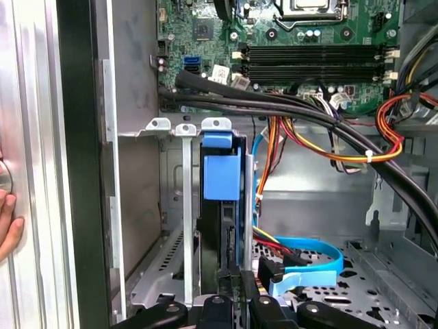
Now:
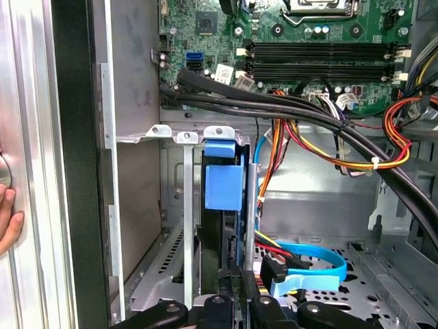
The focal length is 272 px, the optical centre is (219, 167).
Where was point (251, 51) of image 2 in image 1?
[246, 55]
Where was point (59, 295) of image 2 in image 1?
[58, 301]
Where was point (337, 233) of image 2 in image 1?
[336, 232]
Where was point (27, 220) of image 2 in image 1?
[27, 225]
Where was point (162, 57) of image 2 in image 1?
[161, 61]
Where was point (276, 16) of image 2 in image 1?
[269, 21]
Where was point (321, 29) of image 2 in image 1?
[313, 33]
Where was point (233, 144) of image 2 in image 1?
[229, 136]
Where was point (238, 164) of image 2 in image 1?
[235, 154]
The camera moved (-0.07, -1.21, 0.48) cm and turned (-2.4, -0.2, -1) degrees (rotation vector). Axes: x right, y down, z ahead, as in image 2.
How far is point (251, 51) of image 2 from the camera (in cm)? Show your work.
In image 1: (246, 55)
Lens distortion: small
With the camera's turn undone = (246, 55) rotated by (2.4, 0.2, 1) degrees = (250, 42)
Parallax in y = 42 - 51 = -9 px, too small to triangulate
Depth ≈ 26.5 cm
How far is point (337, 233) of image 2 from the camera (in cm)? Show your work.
In image 1: (336, 232)
Lens distortion: small
With the camera's turn undone = (336, 232) rotated by (2.4, 0.2, 1) degrees = (335, 222)
Parallax in y = 222 - 233 = -11 px
Pixels from centre = 222 - 167 = 55 px
Depth = (focal length * move down - pixels from centre * move ahead) / parallax = (272 * (-1.21) - 55 * 0.48) / (-11) = (-329.12 - 26.4) / (-11) = -355.52 / (-11) = 32.3 cm
